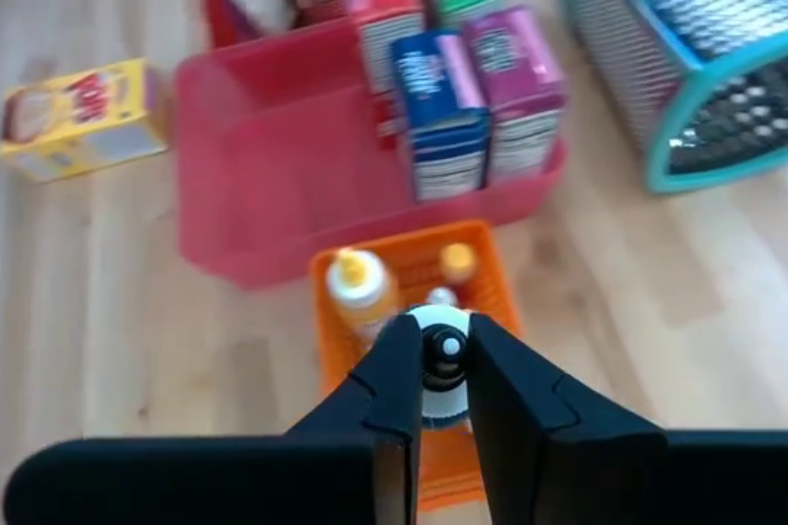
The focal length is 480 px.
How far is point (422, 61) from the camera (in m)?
0.255
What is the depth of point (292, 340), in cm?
33.2
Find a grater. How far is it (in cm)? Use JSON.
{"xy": [728, 121], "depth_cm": 36.4}
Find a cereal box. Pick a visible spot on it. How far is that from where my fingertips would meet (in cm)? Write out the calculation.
Where the fingertips would meet: pixel (453, 340), depth ≈ 10.9 cm
Cereal box: pixel (83, 123), depth ≈ 37.9 cm
Forward = object depth − fingertip depth = 37.9 − 10.9 = 27.0 cm
Right of the fingertips ≈ -27.2 cm
Down from the fingertips ≈ -12.8 cm
Total distance = √(forward² + right² + down²) = √(27.0² + (-27.2)² + (-12.8)²) = 40.4 cm
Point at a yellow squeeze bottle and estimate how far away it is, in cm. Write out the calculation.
Pixel: (359, 282)
Edge pixels: (339, 312), (384, 267)
Apparent size = √((384 − 339)² + (312 − 267)²) = 64 px
Actual size ≈ 3.4 cm
Depth = focal length × actual size ÷ apparent size = 480 × 3.4 ÷ 64 = 25.5 cm
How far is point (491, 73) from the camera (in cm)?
25.2
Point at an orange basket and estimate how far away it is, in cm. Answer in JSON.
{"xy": [407, 250], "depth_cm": 30.1}
